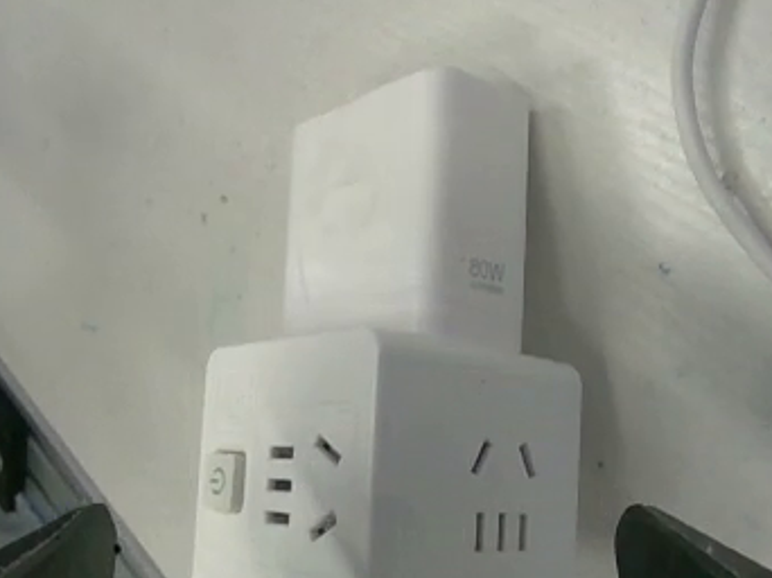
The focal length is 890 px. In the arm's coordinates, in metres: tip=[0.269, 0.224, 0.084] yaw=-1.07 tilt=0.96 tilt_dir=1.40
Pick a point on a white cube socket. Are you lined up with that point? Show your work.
White cube socket: pixel (389, 520)
Going straight down, the gripper lands at: (410, 508)
Offset right in the picture ~ 0.000 m
Offset up in the picture ~ -0.001 m
Picture right, in the arm's axes = (cos(yaw), sin(yaw)) = (cos(-1.07), sin(-1.07)) = (0.480, -0.877)
Picture up, in the arm's axes = (-sin(yaw), cos(yaw)) = (0.877, 0.480)
Move = offset right * picture right + offset up * picture up = 0.000 * (0.480, -0.877) + (-0.001) * (0.877, 0.480) = (-0.001, 0.000) m
Goal = tip + move = (0.269, 0.224) + (-0.001, 0.000) = (0.268, 0.224) m
Distance to move = sqrt((-0.001)**2 + 0.000**2) = 0.001 m
Lined up (within 0.02 m)? 0.001 < 0.02, so yes
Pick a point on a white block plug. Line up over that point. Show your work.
White block plug: pixel (411, 204)
Going straight down, the gripper lands at: (410, 508)
Offset right in the picture ~ -0.028 m
Offset up in the picture ~ 0.048 m
Picture right, in the arm's axes = (cos(yaw), sin(yaw)) = (cos(-1.07), sin(-1.07)) = (0.480, -0.877)
Picture up, in the arm's axes = (-sin(yaw), cos(yaw)) = (0.877, 0.480)
Move = offset right * picture right + offset up * picture up = -0.028 * (0.480, -0.877) + 0.048 * (0.877, 0.480) = (0.029, 0.048) m
Goal = tip + move = (0.269, 0.224) + (0.029, 0.048) = (0.298, 0.272) m
Distance to move = sqrt(0.029**2 + 0.048**2) = 0.056 m
Lined up before the move (within 0.02 m)? 0.056 >= 0.02, so no
